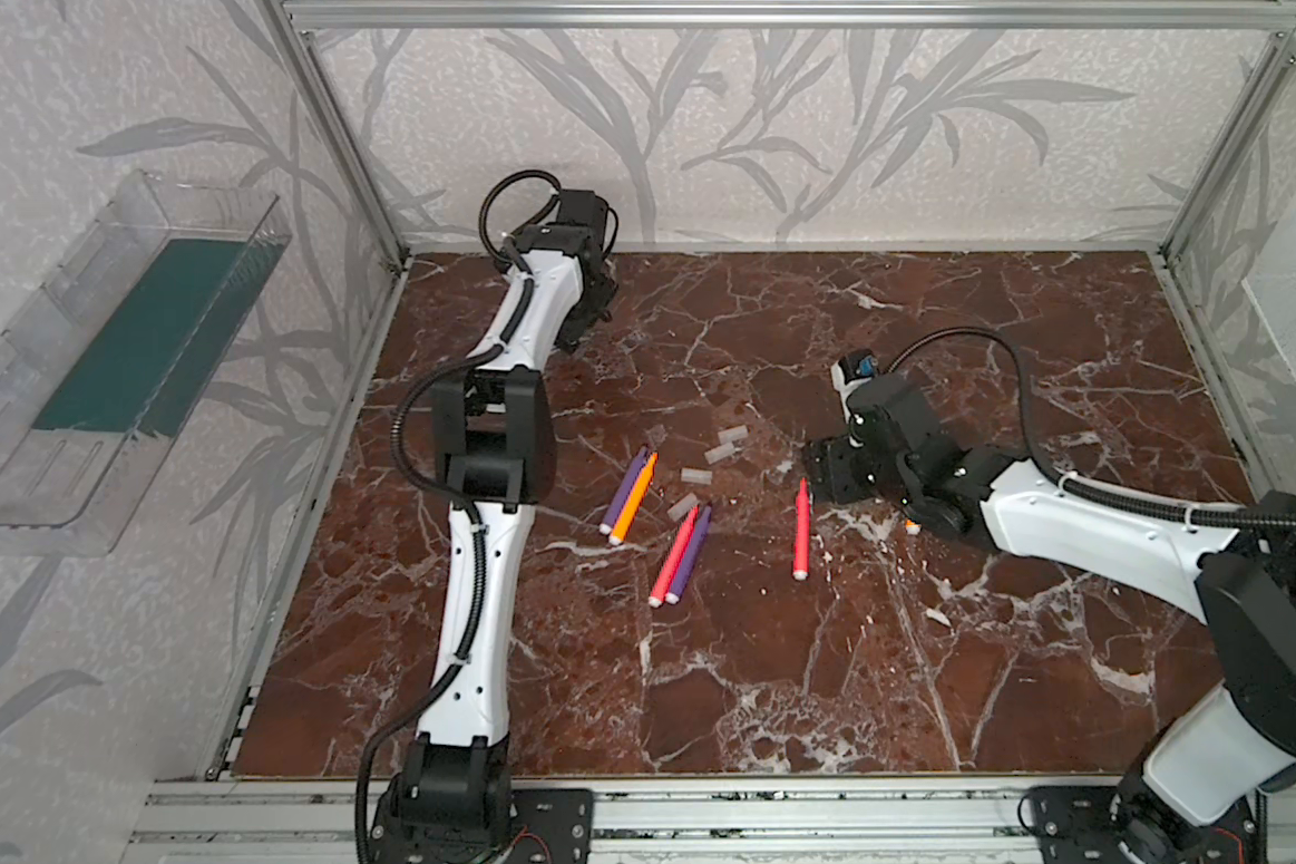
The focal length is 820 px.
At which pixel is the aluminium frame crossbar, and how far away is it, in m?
(1256, 13), 0.969 m
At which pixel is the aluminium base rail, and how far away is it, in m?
(192, 833), 0.766 m
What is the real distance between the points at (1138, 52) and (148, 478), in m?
1.136
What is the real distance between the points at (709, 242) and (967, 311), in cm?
40.1
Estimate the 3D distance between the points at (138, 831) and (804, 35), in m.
1.079
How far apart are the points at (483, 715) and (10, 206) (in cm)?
54.2
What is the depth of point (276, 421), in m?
0.992
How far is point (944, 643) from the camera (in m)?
0.865
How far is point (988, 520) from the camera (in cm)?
63.3
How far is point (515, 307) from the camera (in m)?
0.778
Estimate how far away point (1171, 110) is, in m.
1.107
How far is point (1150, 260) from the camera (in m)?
1.238
